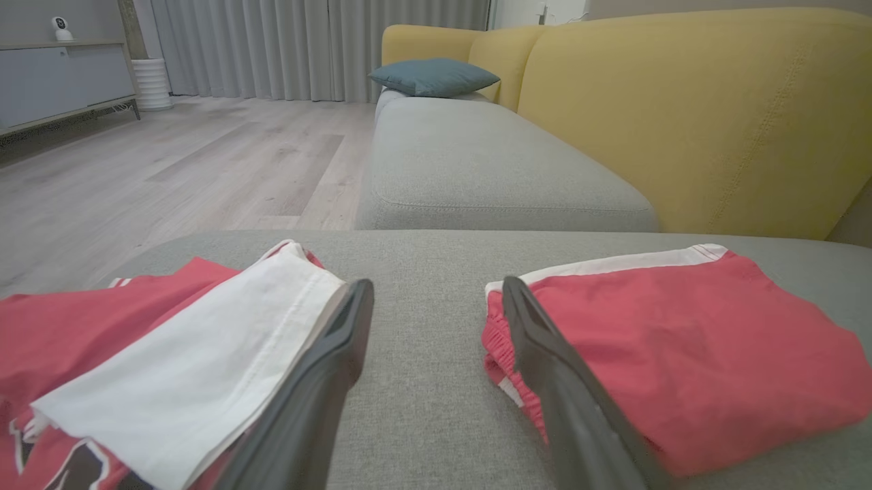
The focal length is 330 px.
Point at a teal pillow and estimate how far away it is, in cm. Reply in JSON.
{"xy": [440, 77], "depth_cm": 149.3}
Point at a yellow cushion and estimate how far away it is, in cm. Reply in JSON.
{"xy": [712, 101], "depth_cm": 55.2}
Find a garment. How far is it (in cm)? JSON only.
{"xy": [140, 358], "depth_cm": 15.9}
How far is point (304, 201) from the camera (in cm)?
130.3
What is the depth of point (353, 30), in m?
3.06
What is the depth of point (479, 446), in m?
0.17
